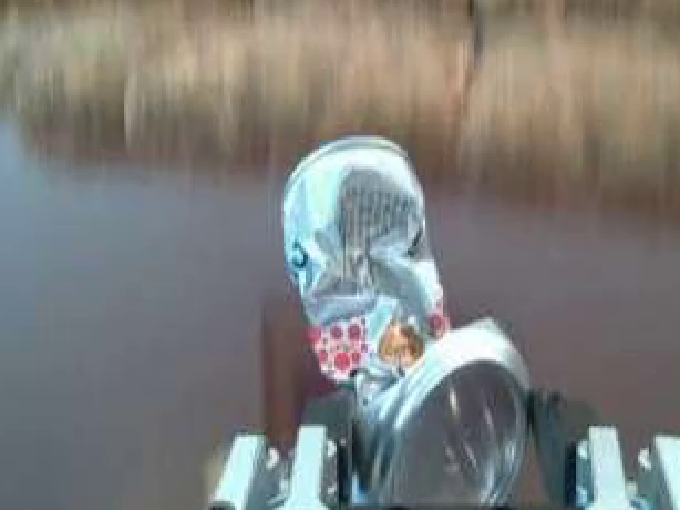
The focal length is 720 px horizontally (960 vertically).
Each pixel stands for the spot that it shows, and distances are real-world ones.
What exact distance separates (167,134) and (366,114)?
0.340 meters

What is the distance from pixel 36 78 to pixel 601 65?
39.44 inches

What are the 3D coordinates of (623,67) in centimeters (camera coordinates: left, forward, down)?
(-51.5, 126.3, -25.5)

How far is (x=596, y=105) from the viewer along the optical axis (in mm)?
1114

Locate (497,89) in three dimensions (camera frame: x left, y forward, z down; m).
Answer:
(-0.262, 1.176, -0.207)

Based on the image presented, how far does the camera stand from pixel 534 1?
1565 mm

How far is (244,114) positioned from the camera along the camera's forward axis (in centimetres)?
118.2

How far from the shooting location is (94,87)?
127.3cm

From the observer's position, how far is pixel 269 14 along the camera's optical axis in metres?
1.601

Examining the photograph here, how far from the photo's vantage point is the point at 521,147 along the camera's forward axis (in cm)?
108.9

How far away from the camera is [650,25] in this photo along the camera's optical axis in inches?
59.72

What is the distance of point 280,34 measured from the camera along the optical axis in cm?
141.4

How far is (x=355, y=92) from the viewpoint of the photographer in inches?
46.08

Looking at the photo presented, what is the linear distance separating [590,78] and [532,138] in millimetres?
204

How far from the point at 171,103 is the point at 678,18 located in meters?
1.077

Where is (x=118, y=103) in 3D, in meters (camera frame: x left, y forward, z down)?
(0.379, 1.264, -0.198)
